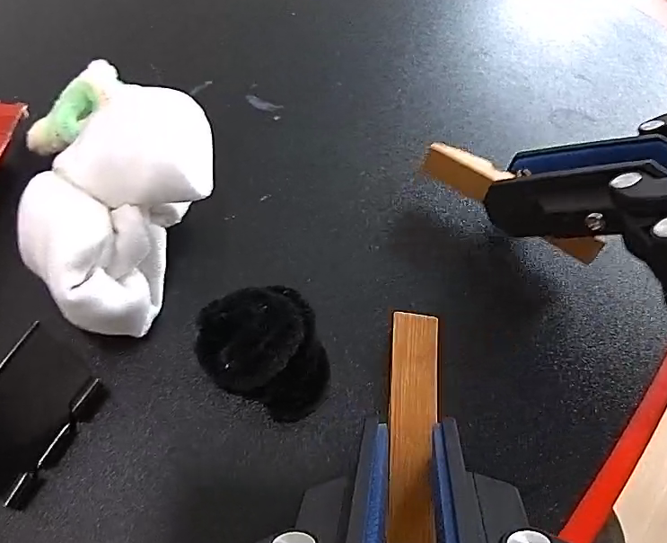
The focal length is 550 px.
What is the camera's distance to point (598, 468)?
12.9cm

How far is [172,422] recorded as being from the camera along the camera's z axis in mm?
128

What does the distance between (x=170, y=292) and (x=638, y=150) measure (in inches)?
5.27

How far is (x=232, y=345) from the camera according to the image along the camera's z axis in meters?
0.125

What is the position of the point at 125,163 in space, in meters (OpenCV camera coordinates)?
(-0.050, -0.026, 0.124)

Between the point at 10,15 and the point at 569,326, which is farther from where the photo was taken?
the point at 10,15

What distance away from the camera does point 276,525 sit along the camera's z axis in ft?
0.383

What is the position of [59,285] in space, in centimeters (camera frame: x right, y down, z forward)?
(-6.1, 0.2, 11.1)

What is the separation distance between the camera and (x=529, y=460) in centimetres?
12.9

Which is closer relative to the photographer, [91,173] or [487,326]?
[91,173]

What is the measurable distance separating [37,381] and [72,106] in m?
0.091

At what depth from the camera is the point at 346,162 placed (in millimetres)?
179

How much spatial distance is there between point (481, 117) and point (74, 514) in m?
0.187

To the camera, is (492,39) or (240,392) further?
(492,39)

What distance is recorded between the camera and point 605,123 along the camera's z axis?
0.209 metres

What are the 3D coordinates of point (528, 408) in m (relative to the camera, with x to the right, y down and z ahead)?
(0.051, 0.036, 0.137)

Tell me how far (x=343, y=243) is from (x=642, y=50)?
0.221 m

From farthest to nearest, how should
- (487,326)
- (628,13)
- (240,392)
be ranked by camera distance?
(628,13) > (487,326) > (240,392)

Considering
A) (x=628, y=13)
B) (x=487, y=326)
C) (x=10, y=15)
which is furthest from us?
(x=628, y=13)

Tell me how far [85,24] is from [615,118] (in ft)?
0.780

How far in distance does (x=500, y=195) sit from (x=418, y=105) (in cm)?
6.4

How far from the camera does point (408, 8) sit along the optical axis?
0.782ft

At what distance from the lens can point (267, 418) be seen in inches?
5.14
